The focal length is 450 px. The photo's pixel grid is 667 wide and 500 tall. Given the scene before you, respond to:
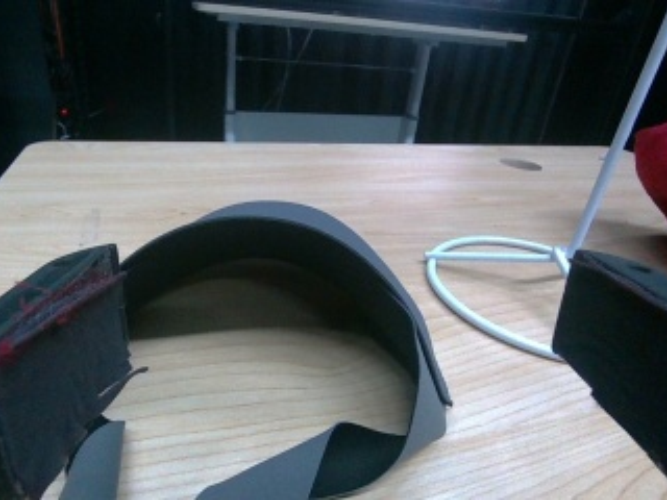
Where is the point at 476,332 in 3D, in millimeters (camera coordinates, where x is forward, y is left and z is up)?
(244, -74, -43)

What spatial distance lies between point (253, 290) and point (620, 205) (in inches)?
15.76

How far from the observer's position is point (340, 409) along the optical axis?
0.607 ft

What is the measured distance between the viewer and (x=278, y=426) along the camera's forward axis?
0.173 meters

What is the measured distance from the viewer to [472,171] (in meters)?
0.515

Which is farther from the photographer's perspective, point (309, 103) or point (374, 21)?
point (309, 103)

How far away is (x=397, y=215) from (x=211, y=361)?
8.73 inches

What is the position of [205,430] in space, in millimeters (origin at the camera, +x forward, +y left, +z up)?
(166, 48, -68)

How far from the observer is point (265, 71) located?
1.930 m

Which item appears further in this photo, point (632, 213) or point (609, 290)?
point (632, 213)

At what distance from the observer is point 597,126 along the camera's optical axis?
148.7 centimetres

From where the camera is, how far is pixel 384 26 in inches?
48.97

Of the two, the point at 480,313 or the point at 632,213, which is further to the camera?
the point at 632,213

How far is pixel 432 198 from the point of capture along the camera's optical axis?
42.1cm

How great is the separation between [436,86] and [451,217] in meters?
2.119

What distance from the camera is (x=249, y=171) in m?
0.432

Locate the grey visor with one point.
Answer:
[315, 271]

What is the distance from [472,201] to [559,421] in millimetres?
264
